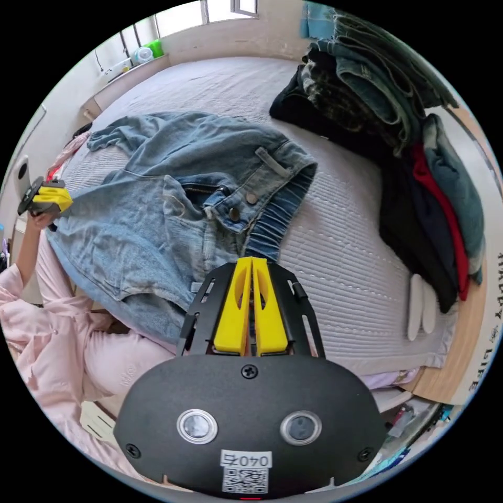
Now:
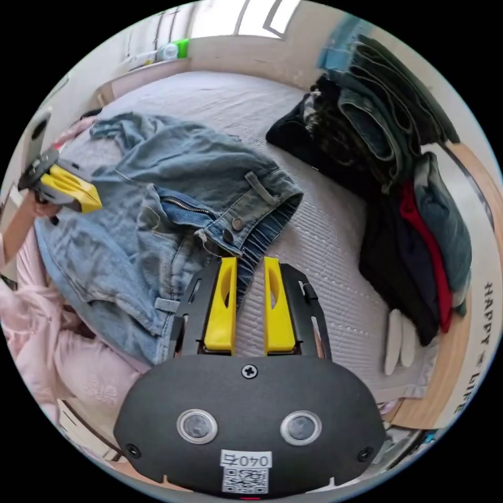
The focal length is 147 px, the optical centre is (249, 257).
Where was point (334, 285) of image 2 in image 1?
[357, 252]
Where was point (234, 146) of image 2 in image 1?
[240, 126]
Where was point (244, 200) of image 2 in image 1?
[257, 175]
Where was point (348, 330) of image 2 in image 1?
[373, 294]
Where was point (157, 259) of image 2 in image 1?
[187, 246]
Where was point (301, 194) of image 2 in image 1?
[315, 164]
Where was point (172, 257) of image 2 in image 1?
[201, 243]
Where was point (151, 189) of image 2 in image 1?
[169, 179]
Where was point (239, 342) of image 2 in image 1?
hidden
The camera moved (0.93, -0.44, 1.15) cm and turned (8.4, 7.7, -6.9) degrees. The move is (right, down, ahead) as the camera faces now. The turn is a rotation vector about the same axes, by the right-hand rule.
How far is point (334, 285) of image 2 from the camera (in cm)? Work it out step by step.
Match in image 1: (357, 252)
Lens distortion: too large to triangulate
Depth ≈ 24.0 cm
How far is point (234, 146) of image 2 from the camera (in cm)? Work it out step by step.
Match in image 1: (240, 126)
Lens distortion: too large to triangulate
Depth ≈ 20.8 cm
